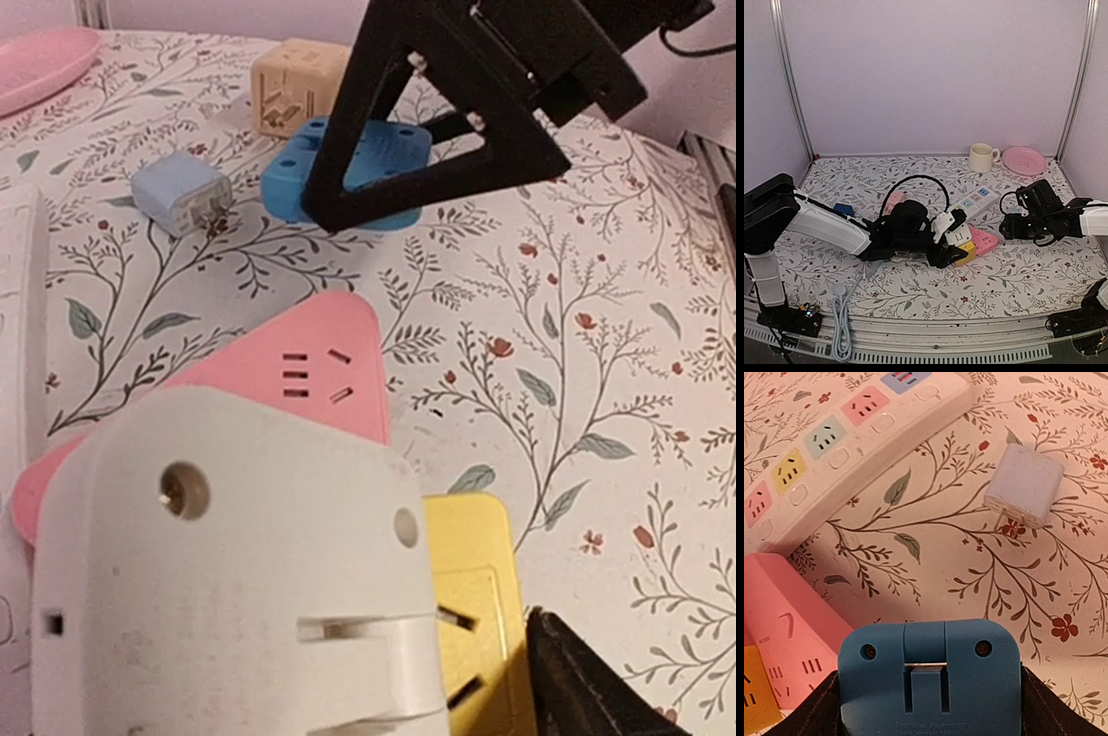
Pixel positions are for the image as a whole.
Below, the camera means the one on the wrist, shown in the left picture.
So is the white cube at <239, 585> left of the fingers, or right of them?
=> Left.
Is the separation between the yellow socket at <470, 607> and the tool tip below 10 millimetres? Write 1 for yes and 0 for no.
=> 0
